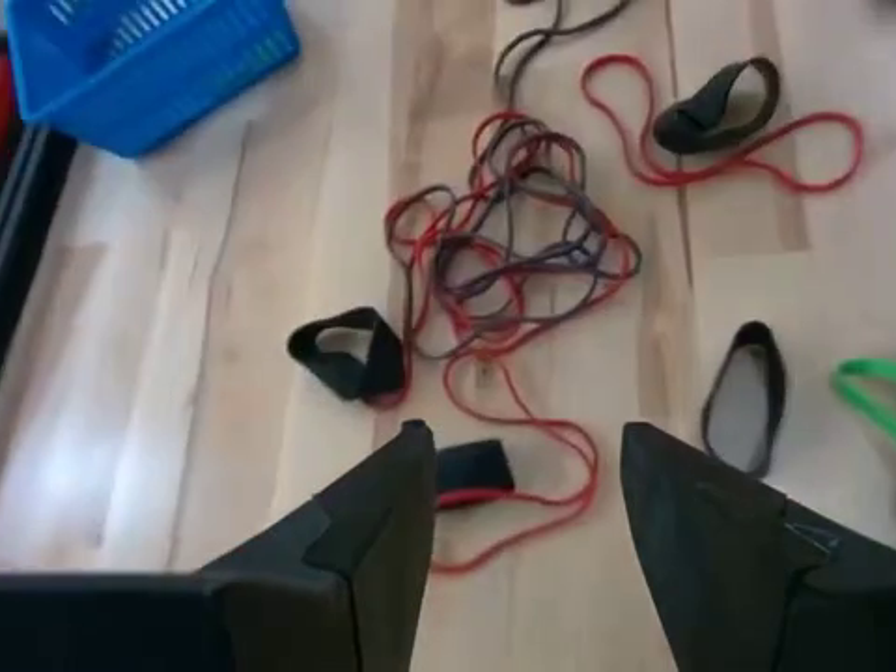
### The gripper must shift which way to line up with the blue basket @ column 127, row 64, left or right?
I'm going with left.

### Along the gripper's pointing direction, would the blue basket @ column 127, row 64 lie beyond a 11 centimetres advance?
Yes

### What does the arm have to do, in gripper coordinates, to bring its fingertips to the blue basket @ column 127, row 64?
It's 18.5 centimetres to the left, 8.3 centimetres up and 23.2 centimetres forward.

